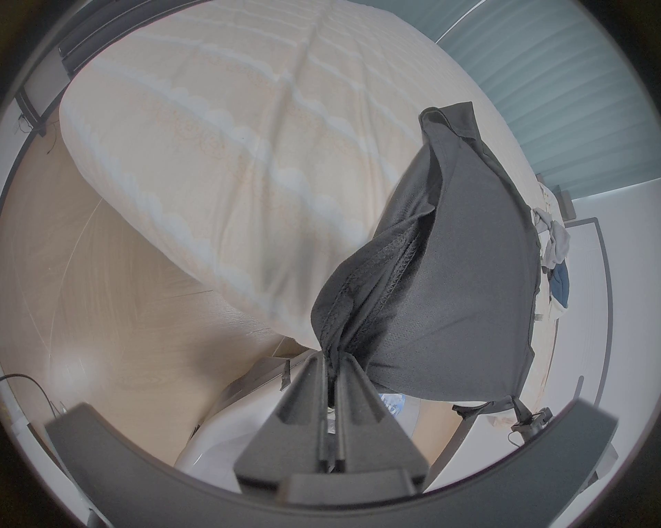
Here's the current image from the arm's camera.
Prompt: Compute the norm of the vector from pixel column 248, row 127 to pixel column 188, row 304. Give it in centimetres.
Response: About 50.8 centimetres

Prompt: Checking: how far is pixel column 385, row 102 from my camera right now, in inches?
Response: About 6.0 inches

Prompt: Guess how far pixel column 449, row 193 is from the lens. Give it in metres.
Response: About 0.160 metres

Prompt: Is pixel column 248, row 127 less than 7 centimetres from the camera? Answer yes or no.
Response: No

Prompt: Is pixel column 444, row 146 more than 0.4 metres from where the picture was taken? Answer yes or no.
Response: No

